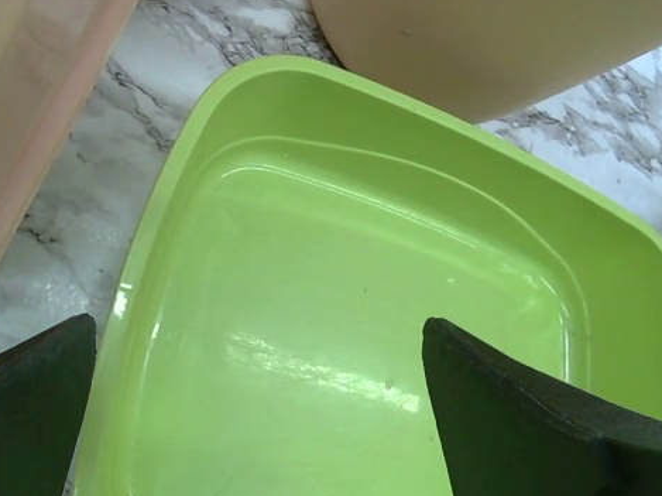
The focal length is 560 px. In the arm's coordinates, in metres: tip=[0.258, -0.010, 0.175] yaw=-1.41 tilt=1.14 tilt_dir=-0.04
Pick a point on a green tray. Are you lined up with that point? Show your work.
Green tray: pixel (326, 214)
Spot straight below the gripper: (148, 356)
Gap right in the picture ~ 0.107 m
Gap up in the picture ~ 0.092 m
Picture right, in the arm's axes = (cos(yaw), sin(yaw)) = (cos(-1.41), sin(-1.41)) = (0.160, -0.987)
Picture up, in the arm's axes = (-sin(yaw), cos(yaw)) = (0.987, 0.160)
Move = gap right * picture right + gap up * picture up = 0.107 * (0.160, -0.987) + 0.092 * (0.987, 0.160) = (0.108, -0.091) m
Target = tip + move = (0.258, -0.010) + (0.108, -0.091) = (0.366, -0.101) m
Length of the move = sqrt(0.108**2 + (-0.091)**2) = 0.141 m
Lined up (within 0.02 m)? 0.141 >= 0.02, so no
